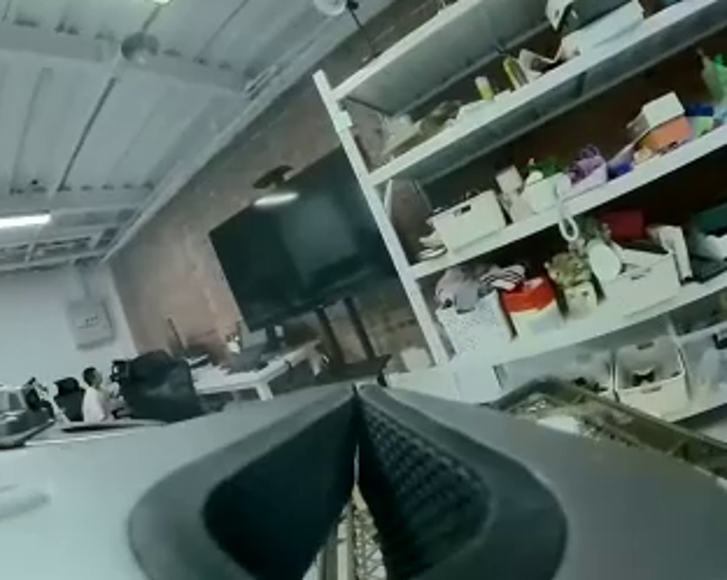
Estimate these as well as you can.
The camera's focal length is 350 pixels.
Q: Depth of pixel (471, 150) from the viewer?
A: 161.0cm
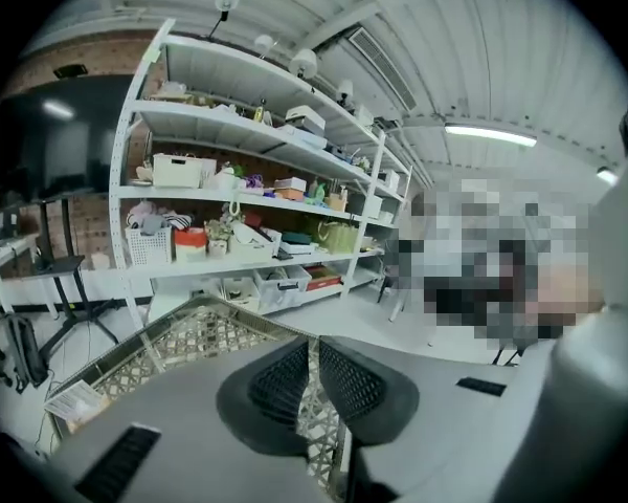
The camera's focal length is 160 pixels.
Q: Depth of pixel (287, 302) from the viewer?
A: 128.1cm
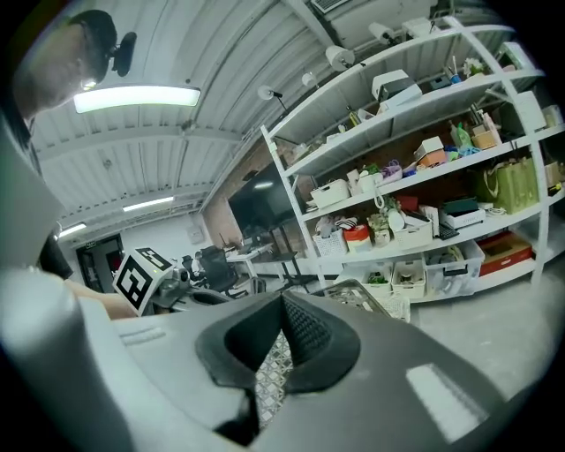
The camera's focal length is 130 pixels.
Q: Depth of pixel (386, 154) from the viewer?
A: 102.1cm
